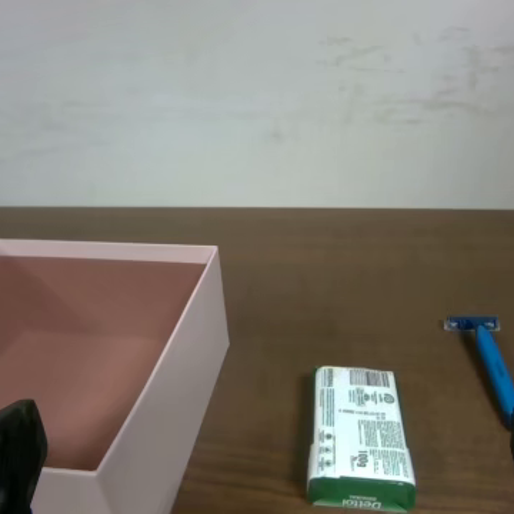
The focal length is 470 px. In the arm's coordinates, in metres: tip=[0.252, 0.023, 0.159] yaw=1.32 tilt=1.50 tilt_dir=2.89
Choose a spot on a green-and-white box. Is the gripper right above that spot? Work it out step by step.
Green-and-white box: pixel (360, 463)
Spot straight below the gripper: below the picture
Gap right in the picture ≈ 0.044 m
Gap up in the picture ≈ 0.098 m
Picture right, in the arm's axes = (cos(yaw), sin(yaw)) = (cos(1.32), sin(1.32)) = (0.248, 0.969)
Picture up, in the arm's axes = (-sin(yaw), cos(yaw)) = (-0.969, 0.248)
Move = gap right · picture right + gap up · picture up = 0.044 · (0.248, 0.969) + 0.098 · (-0.969, 0.248) = (-0.084, 0.067) m
Goal = tip + move = (0.252, 0.023) + (-0.084, 0.067) = (0.168, 0.090) m
Length of the move = √((-0.084)² + 0.067²) = 0.107 m
Lined up (within 0.02 m)? 0.107 ≥ 0.02, so no
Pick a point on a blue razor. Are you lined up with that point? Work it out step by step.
Blue razor: pixel (459, 323)
Spot straight below the gripper: below the picture
Gap right in the picture ≈ 0.152 m
Gap up in the picture ≈ 0.246 m
Picture right, in the arm's axes = (cos(yaw), sin(yaw)) = (cos(1.32), sin(1.32)) = (0.248, 0.969)
Picture up, in the arm's axes = (-sin(yaw), cos(yaw)) = (-0.969, 0.248)
Move = gap right · picture right + gap up · picture up = 0.152 · (0.248, 0.969) + 0.246 · (-0.969, 0.248) = (-0.201, 0.208) m
Goal = tip + move = (0.252, 0.023) + (-0.201, 0.208) = (0.051, 0.231) m
Length of the move = √((-0.201)² + 0.208²) = 0.289 m
Lined up (within 0.02 m)? 0.289 ≥ 0.02, so no
